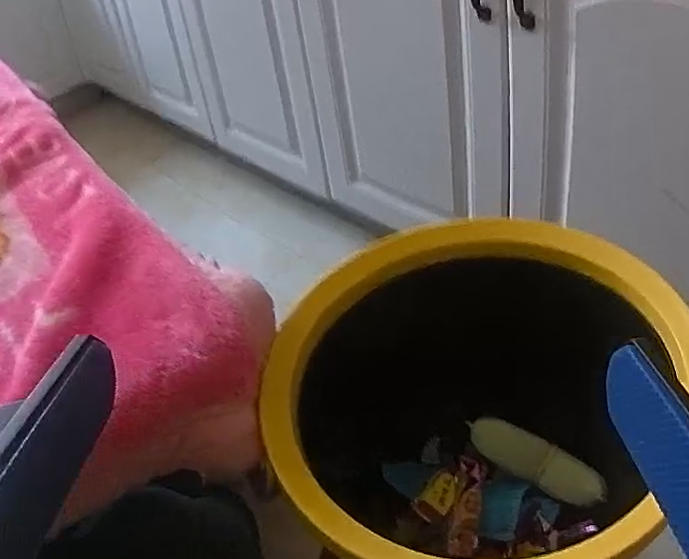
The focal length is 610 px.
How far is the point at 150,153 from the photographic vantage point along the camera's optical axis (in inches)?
64.13

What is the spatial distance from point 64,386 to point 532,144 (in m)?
0.744

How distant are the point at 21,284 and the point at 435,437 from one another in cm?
36.4

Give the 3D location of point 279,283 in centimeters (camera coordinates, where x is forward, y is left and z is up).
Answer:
(119.9, 12.8, -1.0)

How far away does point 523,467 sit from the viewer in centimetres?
45.1

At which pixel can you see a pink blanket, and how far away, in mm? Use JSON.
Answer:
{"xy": [89, 270], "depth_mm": 379}

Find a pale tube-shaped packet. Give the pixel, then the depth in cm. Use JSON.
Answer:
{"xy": [536, 453], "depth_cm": 45.2}

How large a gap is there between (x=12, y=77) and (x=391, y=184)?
2.084 ft

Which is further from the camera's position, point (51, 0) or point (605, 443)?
point (51, 0)

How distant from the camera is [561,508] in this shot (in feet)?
1.442

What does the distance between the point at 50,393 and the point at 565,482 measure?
42.0 centimetres

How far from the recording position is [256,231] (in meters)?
1.315

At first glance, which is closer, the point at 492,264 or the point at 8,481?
the point at 8,481

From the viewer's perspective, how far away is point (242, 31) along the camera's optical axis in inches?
42.57

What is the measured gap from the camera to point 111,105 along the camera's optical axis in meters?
1.913

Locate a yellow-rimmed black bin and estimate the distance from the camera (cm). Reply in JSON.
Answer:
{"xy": [482, 235], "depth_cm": 44.1}

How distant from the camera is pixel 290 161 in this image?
122.7cm

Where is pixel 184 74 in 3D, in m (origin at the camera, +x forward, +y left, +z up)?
(1.351, 0.382, 0.476)

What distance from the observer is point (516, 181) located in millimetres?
817

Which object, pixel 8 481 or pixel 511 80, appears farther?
pixel 511 80
